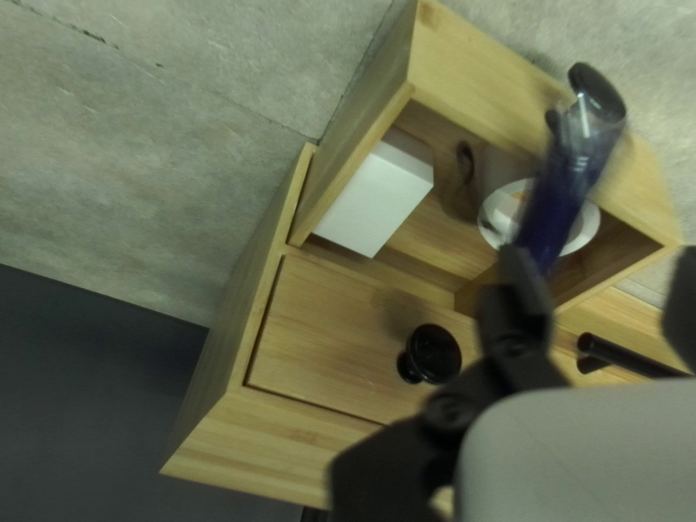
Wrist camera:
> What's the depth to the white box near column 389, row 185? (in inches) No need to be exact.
10 in
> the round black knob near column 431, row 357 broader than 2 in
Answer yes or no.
no
